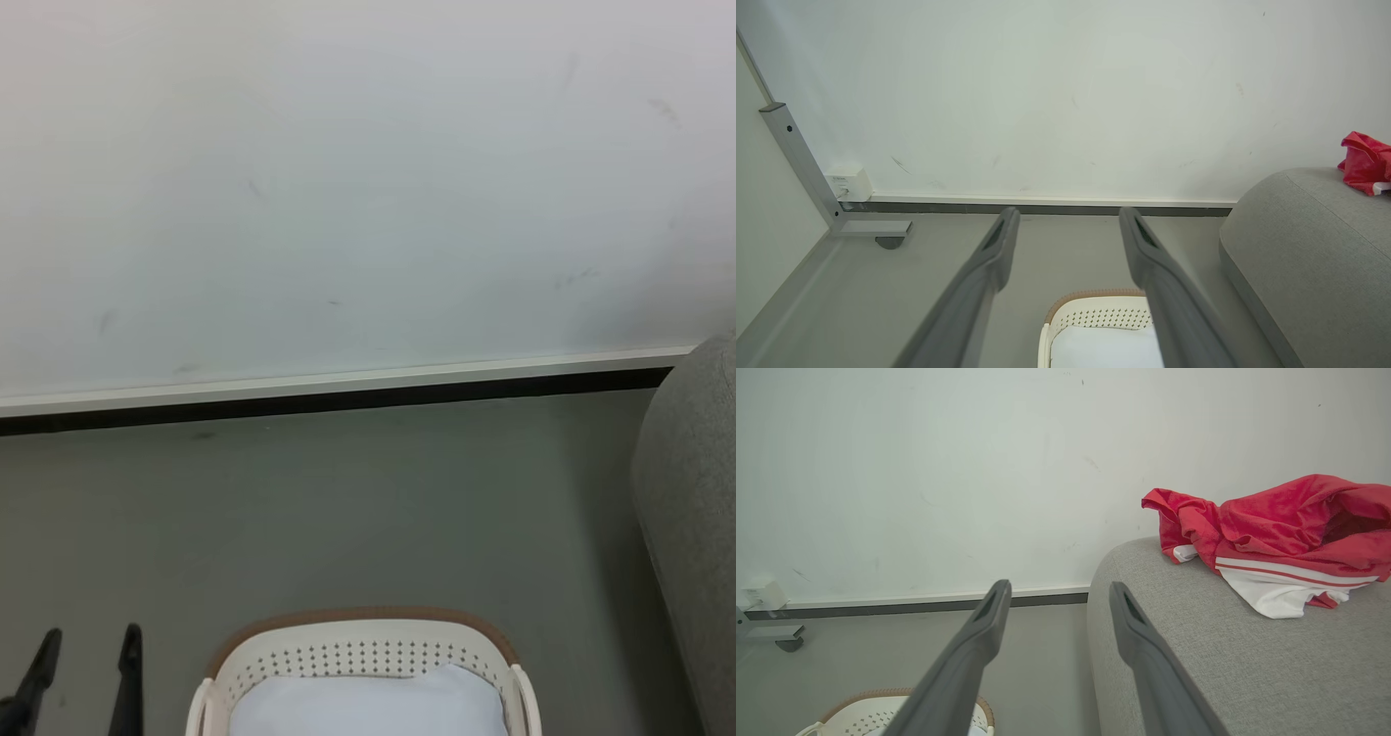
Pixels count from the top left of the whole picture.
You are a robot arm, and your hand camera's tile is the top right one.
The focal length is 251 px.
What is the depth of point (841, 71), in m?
0.547
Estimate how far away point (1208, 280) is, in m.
0.679
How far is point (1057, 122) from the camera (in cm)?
65.9
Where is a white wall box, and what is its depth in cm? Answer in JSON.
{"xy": [849, 184], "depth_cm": 66.9}
